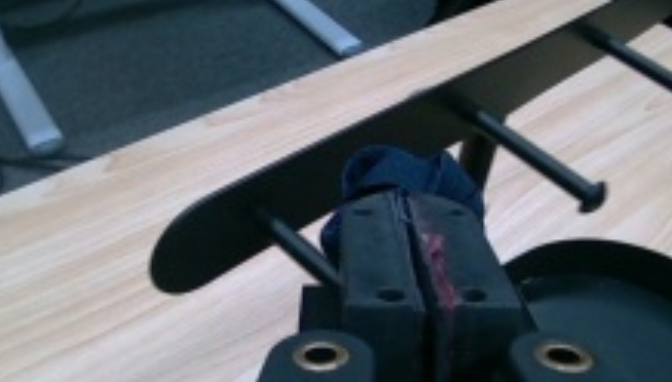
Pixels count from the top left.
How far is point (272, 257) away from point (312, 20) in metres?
1.399 m
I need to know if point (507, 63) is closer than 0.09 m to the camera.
no
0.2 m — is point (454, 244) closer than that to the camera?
yes
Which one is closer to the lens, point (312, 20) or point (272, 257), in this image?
point (272, 257)
